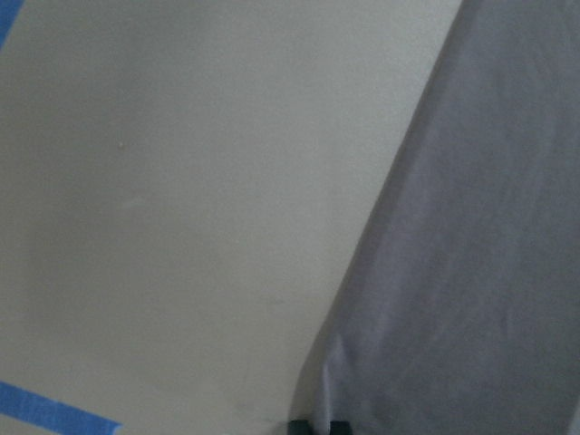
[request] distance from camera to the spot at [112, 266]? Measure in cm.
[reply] 14.8 cm
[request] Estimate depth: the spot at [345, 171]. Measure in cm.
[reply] 16.0 cm
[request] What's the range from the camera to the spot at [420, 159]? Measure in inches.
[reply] 6.5 in
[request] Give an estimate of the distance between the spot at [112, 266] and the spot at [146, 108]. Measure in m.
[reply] 0.057 m
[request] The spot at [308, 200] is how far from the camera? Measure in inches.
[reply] 6.2 in
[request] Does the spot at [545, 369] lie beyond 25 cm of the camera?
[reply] Nope
